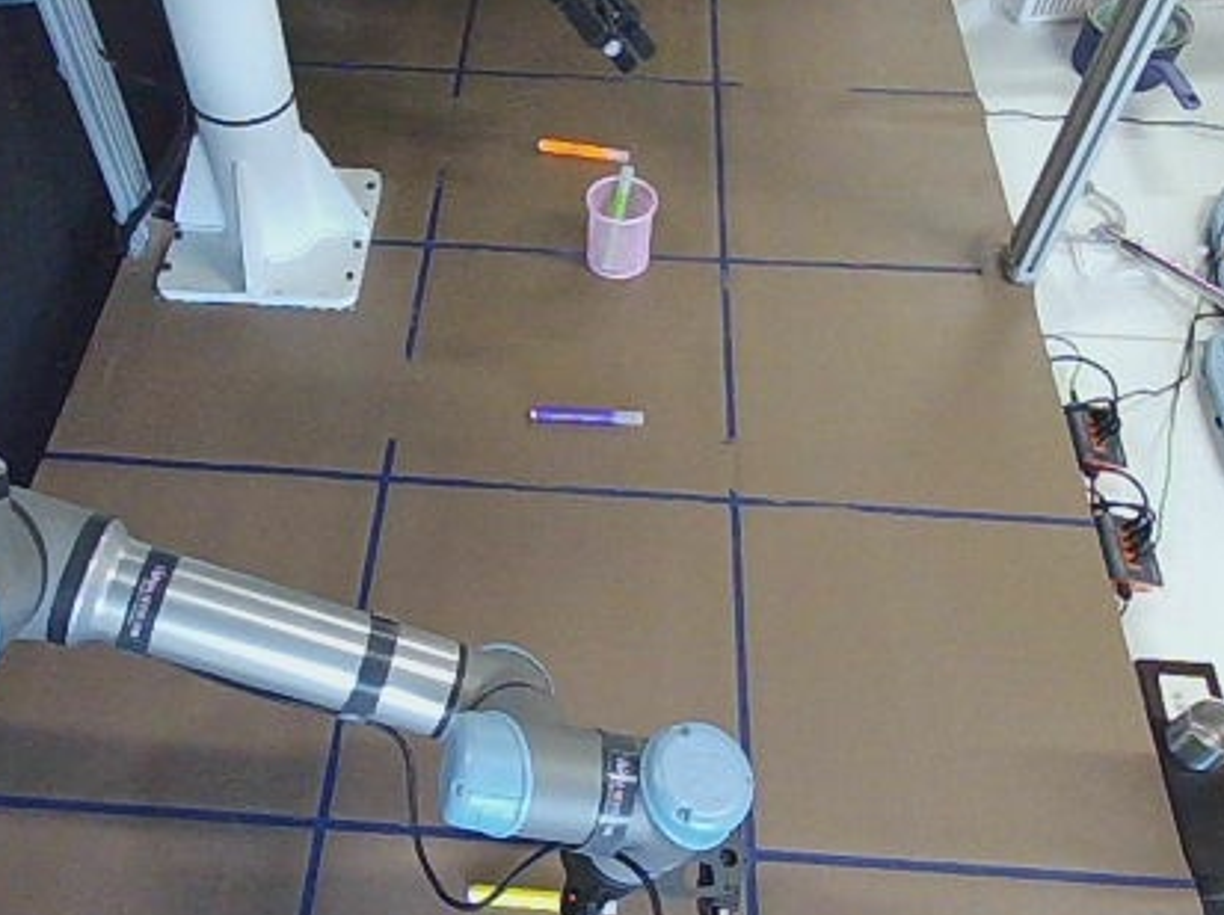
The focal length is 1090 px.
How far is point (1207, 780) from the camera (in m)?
1.085
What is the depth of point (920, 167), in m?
1.575
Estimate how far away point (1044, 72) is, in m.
1.891
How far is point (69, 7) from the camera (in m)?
1.211
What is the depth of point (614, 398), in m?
1.323
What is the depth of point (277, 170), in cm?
134.3
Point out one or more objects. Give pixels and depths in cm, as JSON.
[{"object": "small steel cup", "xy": [1201, 738], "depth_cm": 107.7}, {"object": "blue pot with lid", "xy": [1163, 72], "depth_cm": 176.1}, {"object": "black box under cup", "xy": [1219, 815], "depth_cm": 106.5}, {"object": "long metal rod", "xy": [1151, 259], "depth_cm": 159.0}, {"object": "pink mesh pen holder", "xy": [617, 229], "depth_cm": 141.1}]
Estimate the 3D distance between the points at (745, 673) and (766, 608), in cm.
8.1
